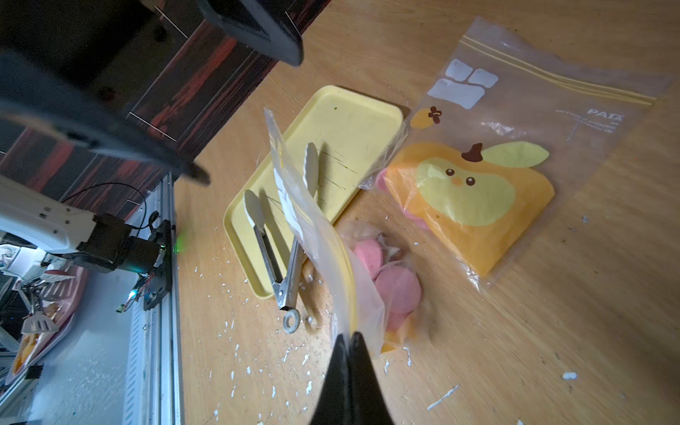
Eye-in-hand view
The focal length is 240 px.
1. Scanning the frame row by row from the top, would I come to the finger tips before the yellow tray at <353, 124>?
No.
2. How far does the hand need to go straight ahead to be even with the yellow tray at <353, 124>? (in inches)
Approx. 12.7 inches.
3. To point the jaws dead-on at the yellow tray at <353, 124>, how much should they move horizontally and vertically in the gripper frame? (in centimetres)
Shift 1.1 centimetres to the right and 3.4 centimetres up.
